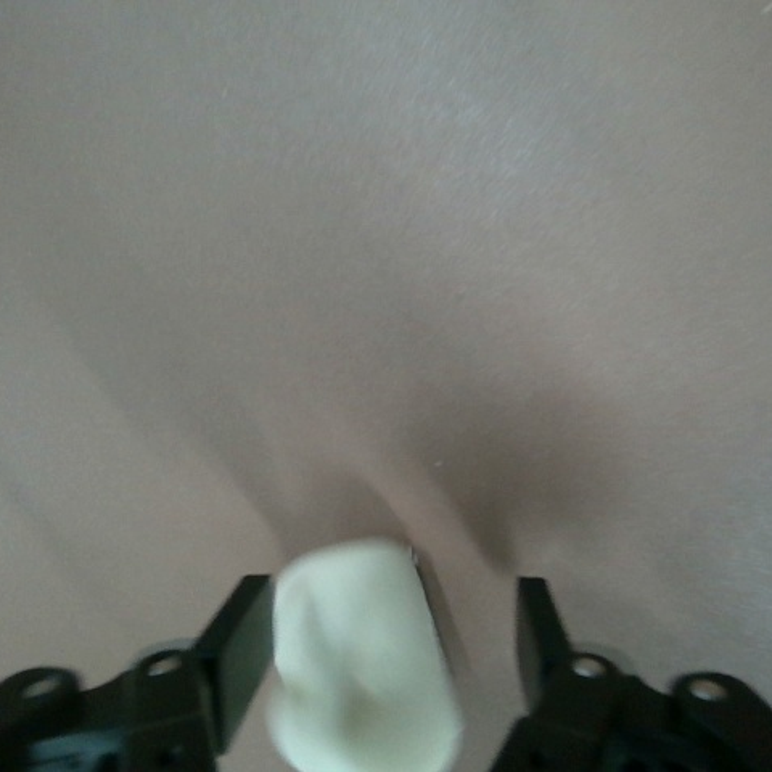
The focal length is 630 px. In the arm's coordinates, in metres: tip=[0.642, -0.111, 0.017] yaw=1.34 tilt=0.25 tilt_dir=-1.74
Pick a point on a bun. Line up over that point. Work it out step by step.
Bun: pixel (364, 658)
Spot straight below the gripper: (392, 628)
Offset right in the image ≈ -0.004 m
Offset up in the image ≈ -0.003 m
Image right, in the arm's axes = (cos(yaw), sin(yaw)) = (cos(1.34), sin(1.34)) = (0.229, 0.973)
Image up, in the arm's axes = (-sin(yaw), cos(yaw)) = (-0.973, 0.229)
Move = offset right × image right + offset up × image up = -0.004 × (0.229, 0.973) + (-0.003) × (-0.973, 0.229) = (0.002, -0.005) m
New position = tip + move = (0.642, -0.111) + (0.002, -0.005) = (0.644, -0.116) m
Distance to move = √(0.002² + (-0.005)²) = 0.005 m
Already lined up (within 0.02 m)? 0.005 < 0.02, so yes
